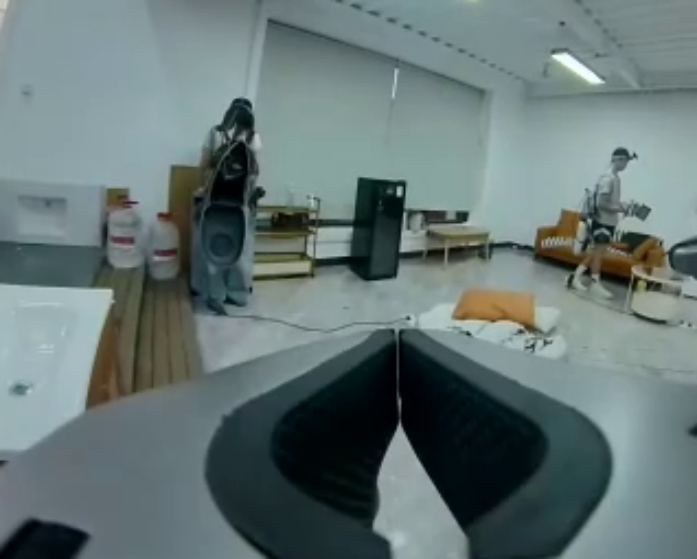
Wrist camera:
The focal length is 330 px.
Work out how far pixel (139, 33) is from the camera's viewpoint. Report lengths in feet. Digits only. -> 7.0
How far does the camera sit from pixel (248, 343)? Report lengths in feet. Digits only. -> 7.2
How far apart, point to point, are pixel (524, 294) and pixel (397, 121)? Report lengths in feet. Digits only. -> 8.8
